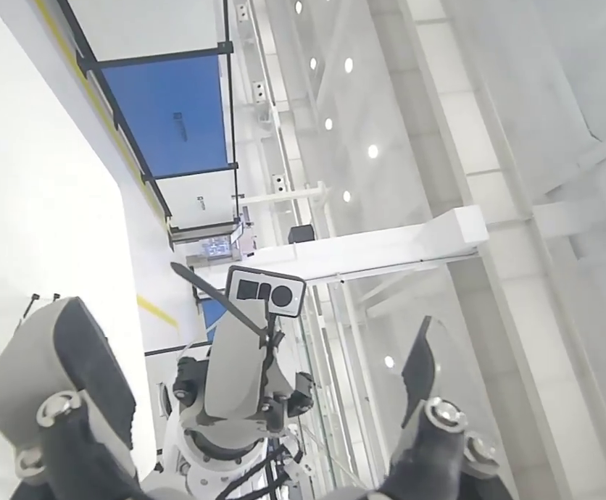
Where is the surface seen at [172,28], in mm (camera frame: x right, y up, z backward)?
(-860, 1418, -2242)

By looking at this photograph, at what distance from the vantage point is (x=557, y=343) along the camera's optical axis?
2.929 metres

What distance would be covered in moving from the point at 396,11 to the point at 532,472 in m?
5.225

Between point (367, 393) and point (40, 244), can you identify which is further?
point (367, 393)

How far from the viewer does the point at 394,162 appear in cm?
441.2

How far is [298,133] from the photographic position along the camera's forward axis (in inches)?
222.94

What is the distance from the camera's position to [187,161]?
10.929ft

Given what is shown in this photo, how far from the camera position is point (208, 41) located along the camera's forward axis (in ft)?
7.796

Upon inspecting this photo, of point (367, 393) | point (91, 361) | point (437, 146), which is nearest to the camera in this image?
point (91, 361)

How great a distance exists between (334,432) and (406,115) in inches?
186.71

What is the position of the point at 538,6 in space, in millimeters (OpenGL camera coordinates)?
(1872, 1935, -3175)

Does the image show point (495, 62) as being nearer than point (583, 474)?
No

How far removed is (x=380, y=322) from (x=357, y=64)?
11.787ft

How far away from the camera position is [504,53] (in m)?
3.485

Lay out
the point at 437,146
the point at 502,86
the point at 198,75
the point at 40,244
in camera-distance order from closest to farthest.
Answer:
1. the point at 40,244
2. the point at 198,75
3. the point at 502,86
4. the point at 437,146

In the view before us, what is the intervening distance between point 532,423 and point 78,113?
4422 millimetres

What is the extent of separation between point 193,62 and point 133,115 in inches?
27.87

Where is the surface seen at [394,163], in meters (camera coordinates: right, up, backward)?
(1.101, 1.030, -4.415)

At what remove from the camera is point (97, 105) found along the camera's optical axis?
2.512 metres

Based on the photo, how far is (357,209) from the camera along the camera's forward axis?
5184 millimetres

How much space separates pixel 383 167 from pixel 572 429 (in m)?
3.318

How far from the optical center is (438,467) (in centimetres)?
6.6
